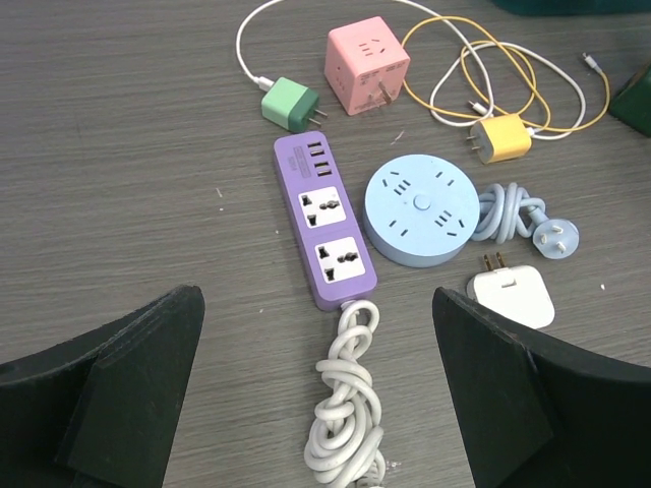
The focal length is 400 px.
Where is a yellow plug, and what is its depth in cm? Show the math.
Pixel: (500, 137)
Endpoints: (496, 117), (504, 160)
Span in the image = sqrt((504 - 496)^2 + (160 - 117)^2) = 44 px
Actual span: about 4.3 cm
Distance from the camera = focal length * actual span / span in the image = 400 * 4.3 / 44 = 39.1 cm
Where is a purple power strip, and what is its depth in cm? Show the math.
Pixel: (336, 256)
Endpoints: (294, 228), (351, 209)
Span in the image = sqrt((351 - 294)^2 + (228 - 209)^2) = 60 px
Actual span: about 5.1 cm
Distance from the camera = focal length * actual span / span in the image = 400 * 5.1 / 60 = 34.0 cm
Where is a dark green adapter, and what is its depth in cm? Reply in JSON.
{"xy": [632, 102], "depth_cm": 41.3}
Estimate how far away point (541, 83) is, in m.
0.45
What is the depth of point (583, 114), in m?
0.43
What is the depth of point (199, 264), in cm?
34.5
